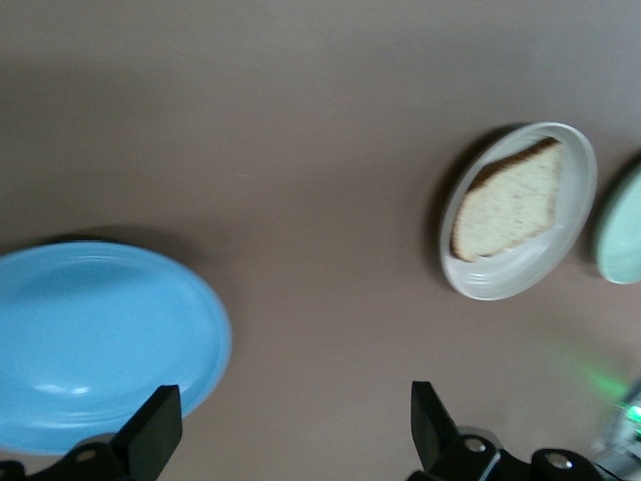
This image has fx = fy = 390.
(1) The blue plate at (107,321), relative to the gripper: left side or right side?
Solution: left
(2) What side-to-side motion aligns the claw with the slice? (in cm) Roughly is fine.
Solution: right: 20
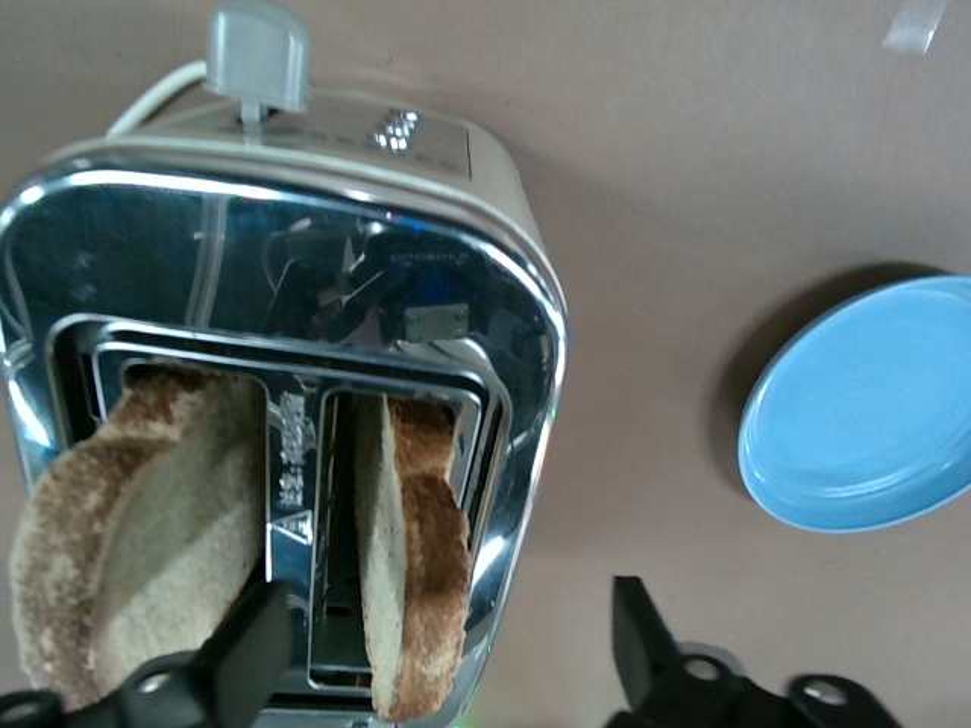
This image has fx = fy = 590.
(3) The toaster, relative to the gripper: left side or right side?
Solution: left
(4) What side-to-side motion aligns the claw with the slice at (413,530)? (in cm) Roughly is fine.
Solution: left: 1
